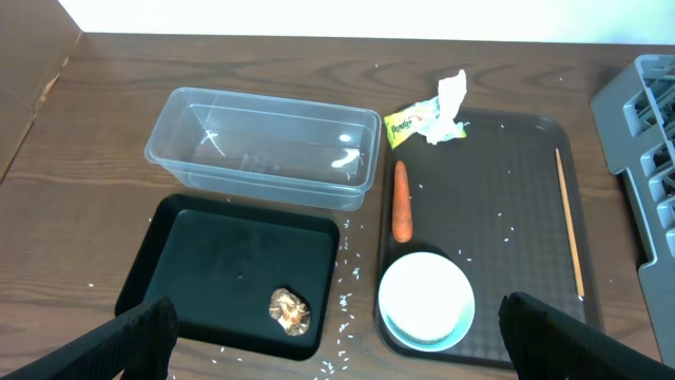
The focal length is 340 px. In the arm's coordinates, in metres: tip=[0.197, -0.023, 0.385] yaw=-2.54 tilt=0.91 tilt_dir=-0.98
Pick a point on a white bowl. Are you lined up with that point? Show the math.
White bowl: pixel (425, 297)
Going straight down, the gripper lands at: (334, 347)
Offset right in the picture ≈ 0.121 m
Offset up in the picture ≈ 0.063 m
Picture right, in the arm's axes = (cos(yaw), sin(yaw)) = (cos(-2.54), sin(-2.54)) = (-0.824, -0.566)
Picture up, in the arm's axes = (-sin(yaw), cos(yaw)) = (0.566, -0.824)
Move = offset right * picture right + offset up * picture up = 0.121 * (-0.824, -0.566) + 0.063 * (0.566, -0.824) = (-0.064, -0.120) m
New position = tip + move = (0.197, -0.023) + (-0.064, -0.120) = (0.133, -0.143) m
Distance to move = sqrt((-0.064)^2 + (-0.120)^2) = 0.136 m
Lined up (within 0.02 m)? 0.136 >= 0.02, so no
